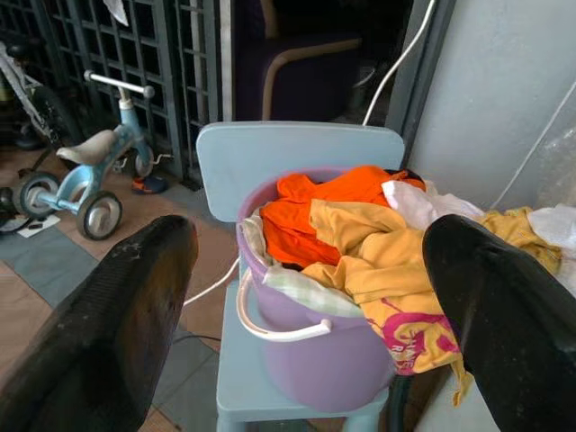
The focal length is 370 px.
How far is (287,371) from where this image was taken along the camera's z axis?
55.2 centimetres

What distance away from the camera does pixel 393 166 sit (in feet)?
2.20

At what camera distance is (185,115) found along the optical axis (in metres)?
1.46

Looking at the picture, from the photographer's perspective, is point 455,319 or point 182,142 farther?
point 182,142

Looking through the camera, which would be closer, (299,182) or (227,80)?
(299,182)

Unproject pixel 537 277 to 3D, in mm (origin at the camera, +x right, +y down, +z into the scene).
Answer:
(45, 11, 67)

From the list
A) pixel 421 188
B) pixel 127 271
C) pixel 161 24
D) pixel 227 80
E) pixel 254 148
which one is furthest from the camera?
pixel 227 80

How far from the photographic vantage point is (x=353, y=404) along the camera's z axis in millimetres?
578

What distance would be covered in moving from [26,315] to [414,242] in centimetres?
112.2

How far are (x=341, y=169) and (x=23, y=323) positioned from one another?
38.81 inches

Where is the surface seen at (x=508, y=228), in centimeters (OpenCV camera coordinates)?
(22.5, 1.3, 37.7)

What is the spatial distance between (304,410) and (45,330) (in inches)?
24.45

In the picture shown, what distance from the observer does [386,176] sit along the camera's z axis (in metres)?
0.52

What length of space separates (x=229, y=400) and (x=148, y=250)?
2.022 feet

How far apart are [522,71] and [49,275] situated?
140.8 cm

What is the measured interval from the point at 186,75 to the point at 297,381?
3.952ft

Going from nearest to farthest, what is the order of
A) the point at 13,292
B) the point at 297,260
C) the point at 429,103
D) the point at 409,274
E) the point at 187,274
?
the point at 187,274
the point at 409,274
the point at 297,260
the point at 429,103
the point at 13,292

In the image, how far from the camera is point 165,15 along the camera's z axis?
1.24 meters

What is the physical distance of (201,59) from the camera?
1331 mm

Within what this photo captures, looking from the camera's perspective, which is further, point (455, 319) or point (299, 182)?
point (299, 182)

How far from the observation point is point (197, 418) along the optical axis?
0.87 metres

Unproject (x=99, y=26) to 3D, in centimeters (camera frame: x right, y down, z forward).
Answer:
(-76.8, -75.8, 146.2)

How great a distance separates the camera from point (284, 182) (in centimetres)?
57.6
